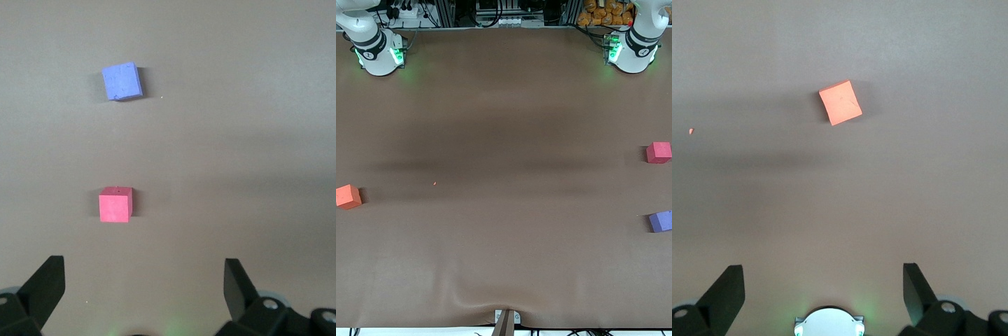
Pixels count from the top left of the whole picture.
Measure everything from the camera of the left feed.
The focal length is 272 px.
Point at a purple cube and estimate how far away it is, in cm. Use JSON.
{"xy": [122, 81], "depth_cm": 50.5}
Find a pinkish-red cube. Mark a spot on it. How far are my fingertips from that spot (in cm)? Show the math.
Where the fingertips would meet: pixel (144, 273), depth ~ 16.4 cm
Pinkish-red cube: pixel (115, 205), depth ~ 56.0 cm
Forward = object depth - fingertip depth = 56.0 - 16.4 = 39.6 cm
Right of the fingertips ~ -8.4 cm
Down from the fingertips ~ 0.9 cm
Total distance = sqrt(forward**2 + right**2 + down**2) = sqrt(39.6**2 + (-8.4)**2 + 0.9**2) = 40.5 cm
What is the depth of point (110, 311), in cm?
68.4
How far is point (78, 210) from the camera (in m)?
0.626
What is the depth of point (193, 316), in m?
0.678
